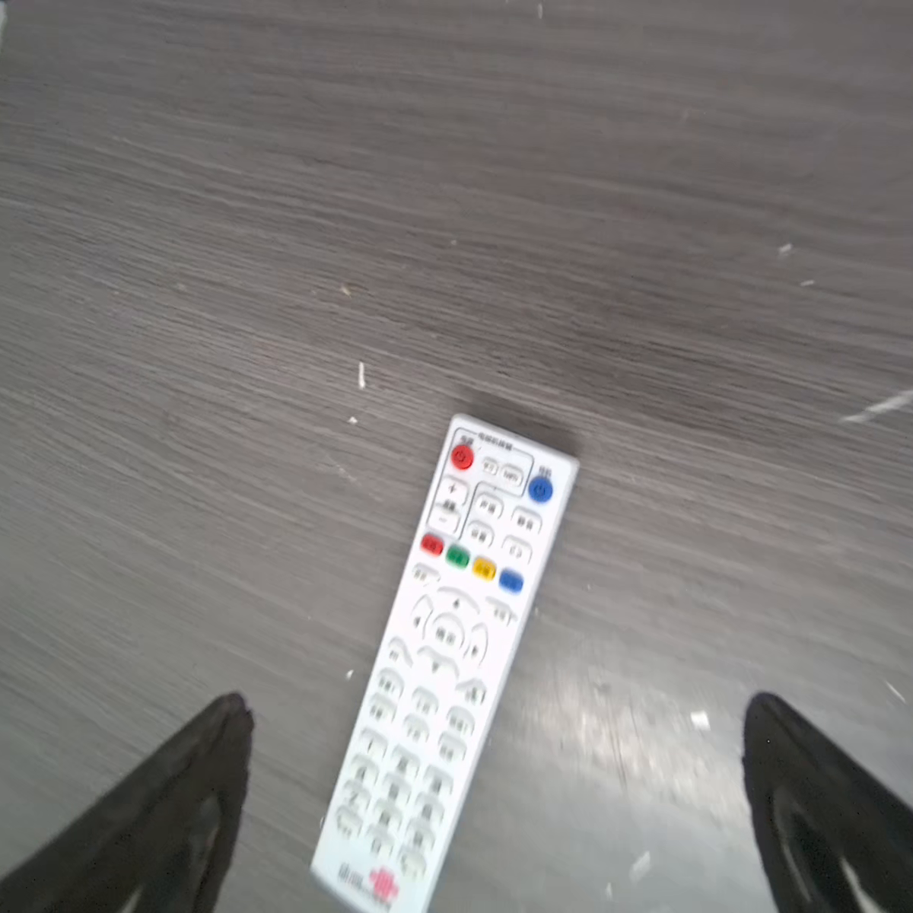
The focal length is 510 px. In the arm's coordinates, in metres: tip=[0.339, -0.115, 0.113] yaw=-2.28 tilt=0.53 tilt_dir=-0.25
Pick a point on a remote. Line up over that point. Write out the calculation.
Remote: at (455, 648)
Where the gripper would land: (554, 580)
Gap right in the image: about -0.034 m
Gap up in the image: about -0.020 m
Image right, in the arm's axes = (cos(yaw), sin(yaw)) = (cos(-2.28), sin(-2.28)) = (-0.651, -0.759)
Image up, in the arm's axes = (-sin(yaw), cos(yaw)) = (0.759, -0.651)
Move = gap right * image right + gap up * image up = -0.034 * (-0.651, -0.759) + (-0.020) * (0.759, -0.651) = (0.007, 0.039) m
New position = tip + move = (0.339, -0.115) + (0.007, 0.039) = (0.346, -0.076) m
Distance to move = sqrt(0.007^2 + 0.039^2) = 0.040 m
Lined up already (within 0.02 m)? 0.040 >= 0.02, so no
